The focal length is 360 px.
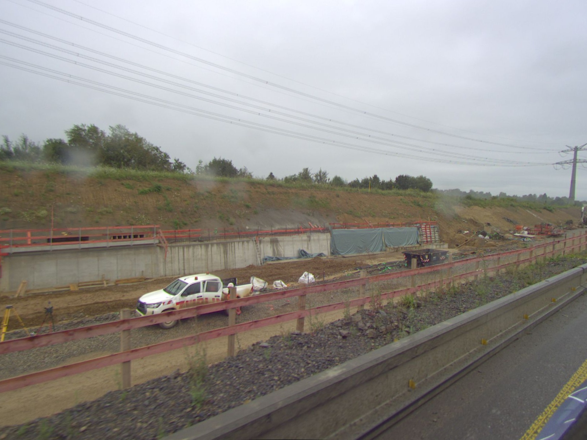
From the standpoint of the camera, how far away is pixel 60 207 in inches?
1160

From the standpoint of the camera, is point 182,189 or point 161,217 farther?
point 182,189

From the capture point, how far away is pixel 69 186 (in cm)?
3200

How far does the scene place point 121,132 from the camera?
53319 mm

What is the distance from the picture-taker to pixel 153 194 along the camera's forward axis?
3579cm

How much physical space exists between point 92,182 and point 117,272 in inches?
440

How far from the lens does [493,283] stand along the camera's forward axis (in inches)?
308

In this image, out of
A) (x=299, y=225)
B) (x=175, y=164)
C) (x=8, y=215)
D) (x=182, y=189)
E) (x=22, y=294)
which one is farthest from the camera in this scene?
(x=175, y=164)

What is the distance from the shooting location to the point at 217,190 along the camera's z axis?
41.5 metres

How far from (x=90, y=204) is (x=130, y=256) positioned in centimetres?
711

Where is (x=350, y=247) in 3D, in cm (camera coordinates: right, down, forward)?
(689, 322, 4422)

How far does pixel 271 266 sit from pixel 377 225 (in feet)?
76.9

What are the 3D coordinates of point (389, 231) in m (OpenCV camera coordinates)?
(12.99, 1.49, 49.70)

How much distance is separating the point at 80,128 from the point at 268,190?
1061 inches

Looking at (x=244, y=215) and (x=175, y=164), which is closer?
(x=244, y=215)

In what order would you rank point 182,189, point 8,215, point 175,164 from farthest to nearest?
point 175,164
point 182,189
point 8,215

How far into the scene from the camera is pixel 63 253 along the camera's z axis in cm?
2516

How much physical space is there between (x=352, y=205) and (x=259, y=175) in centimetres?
1420

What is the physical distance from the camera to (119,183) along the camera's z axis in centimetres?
3521

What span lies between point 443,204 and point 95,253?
2492 inches

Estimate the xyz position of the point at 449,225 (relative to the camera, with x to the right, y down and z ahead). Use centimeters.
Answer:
(2721, 87, 6374)

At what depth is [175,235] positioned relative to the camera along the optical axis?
30.9 m
